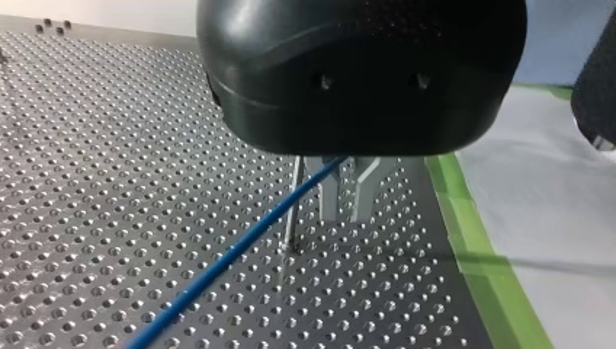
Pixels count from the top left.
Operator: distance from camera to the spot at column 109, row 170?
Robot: 43.1 cm
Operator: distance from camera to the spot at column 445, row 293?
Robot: 36.9 cm
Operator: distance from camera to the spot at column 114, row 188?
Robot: 41.5 cm
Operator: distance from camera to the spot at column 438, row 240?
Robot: 41.9 cm
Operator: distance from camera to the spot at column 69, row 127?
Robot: 47.9 cm
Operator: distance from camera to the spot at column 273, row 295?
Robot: 34.1 cm
